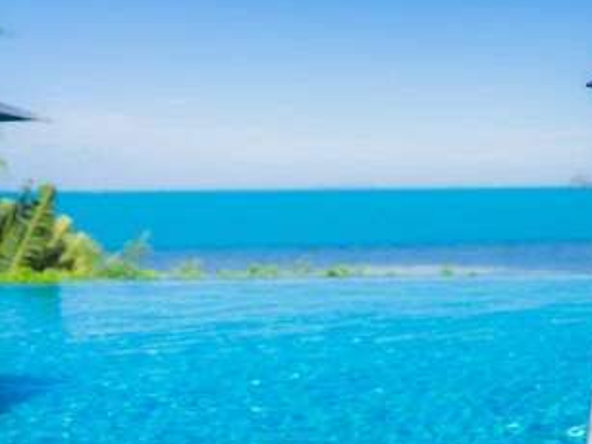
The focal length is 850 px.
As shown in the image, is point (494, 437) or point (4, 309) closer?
point (494, 437)

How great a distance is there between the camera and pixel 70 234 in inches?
696

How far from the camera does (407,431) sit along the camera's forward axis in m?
5.99

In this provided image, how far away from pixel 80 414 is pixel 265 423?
4.69 feet

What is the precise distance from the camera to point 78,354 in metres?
8.88

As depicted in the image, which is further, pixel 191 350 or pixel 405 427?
pixel 191 350

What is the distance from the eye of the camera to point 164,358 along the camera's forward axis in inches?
341

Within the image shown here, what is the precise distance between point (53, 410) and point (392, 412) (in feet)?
8.44

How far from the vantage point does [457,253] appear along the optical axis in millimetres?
46471

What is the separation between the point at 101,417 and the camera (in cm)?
654

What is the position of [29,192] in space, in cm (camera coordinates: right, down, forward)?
(-512, -57, 1750)

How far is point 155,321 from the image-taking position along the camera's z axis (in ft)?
35.8

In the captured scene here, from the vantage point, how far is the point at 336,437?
5888 millimetres

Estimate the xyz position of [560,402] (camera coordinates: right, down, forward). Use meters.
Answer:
(2.10, 1.44, 6.51)

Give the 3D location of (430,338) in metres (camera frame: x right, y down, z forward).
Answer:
(1.52, 1.31, 9.40)

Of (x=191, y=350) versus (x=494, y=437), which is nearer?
(x=494, y=437)

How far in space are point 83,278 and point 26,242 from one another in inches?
62.2

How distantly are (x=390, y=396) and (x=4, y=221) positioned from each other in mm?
11089

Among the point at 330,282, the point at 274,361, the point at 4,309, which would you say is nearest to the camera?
the point at 274,361

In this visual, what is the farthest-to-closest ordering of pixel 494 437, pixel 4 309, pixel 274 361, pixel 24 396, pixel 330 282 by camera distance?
1. pixel 330 282
2. pixel 4 309
3. pixel 274 361
4. pixel 24 396
5. pixel 494 437

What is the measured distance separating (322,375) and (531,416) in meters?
2.19

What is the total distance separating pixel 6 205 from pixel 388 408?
11664mm

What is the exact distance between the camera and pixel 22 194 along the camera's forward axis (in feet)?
55.1
